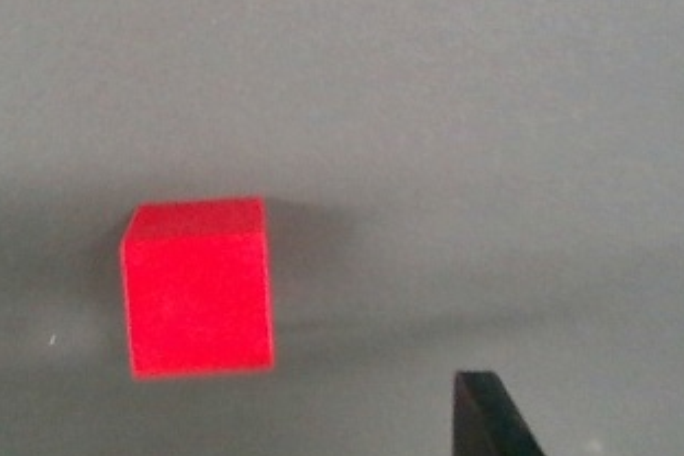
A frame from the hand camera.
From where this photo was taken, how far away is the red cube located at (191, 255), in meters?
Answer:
It's about 0.192 m away.
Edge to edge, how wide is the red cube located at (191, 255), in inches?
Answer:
1.3 in
